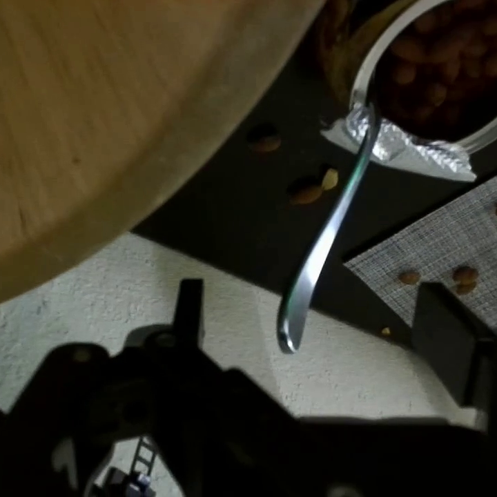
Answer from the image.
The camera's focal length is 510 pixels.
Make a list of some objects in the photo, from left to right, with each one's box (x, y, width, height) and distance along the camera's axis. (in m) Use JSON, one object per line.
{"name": "almond", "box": [290, 185, 33, 20], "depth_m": 0.321}
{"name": "almond", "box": [390, 35, 37, 29], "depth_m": 0.209}
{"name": "almond", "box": [392, 61, 25, 25], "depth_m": 0.220}
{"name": "almond", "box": [413, 11, 24, 24], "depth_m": 0.199}
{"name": "almond", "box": [425, 83, 23, 23], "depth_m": 0.223}
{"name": "almond", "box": [440, 59, 21, 25], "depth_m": 0.218}
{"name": "almond", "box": [452, 266, 26, 18], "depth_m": 0.406}
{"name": "almond", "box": [462, 38, 26, 20], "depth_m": 0.210}

